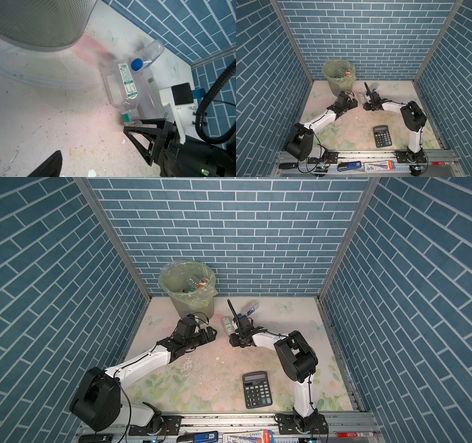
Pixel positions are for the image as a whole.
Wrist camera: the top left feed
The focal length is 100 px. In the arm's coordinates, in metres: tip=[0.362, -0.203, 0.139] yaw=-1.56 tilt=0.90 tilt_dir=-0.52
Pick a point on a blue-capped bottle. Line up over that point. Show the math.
Blue-capped bottle: pixel (148, 53)
Where the gripper would land: (74, 140)
Gap right in the picture ≈ 0.184 m
Gap up in the picture ≈ 0.225 m
Picture right, in the arm's axes = (cos(yaw), sin(yaw)) = (cos(-1.56), sin(-1.56)) = (0.011, -1.000)
Picture up, in the arm's axes = (-sin(yaw), cos(yaw)) = (1.000, 0.011)
Move = gap right × picture right + gap up × picture up = 0.184 × (0.011, -1.000) + 0.225 × (1.000, 0.011) = (0.227, -0.182) m
Target = tip + move = (0.362, -0.203) + (0.227, -0.182) = (0.589, -0.385) m
Length of the move = √(0.227² + (-0.182)²) = 0.291 m
Already lined up (within 0.02 m)? 0.291 ≥ 0.02, so no
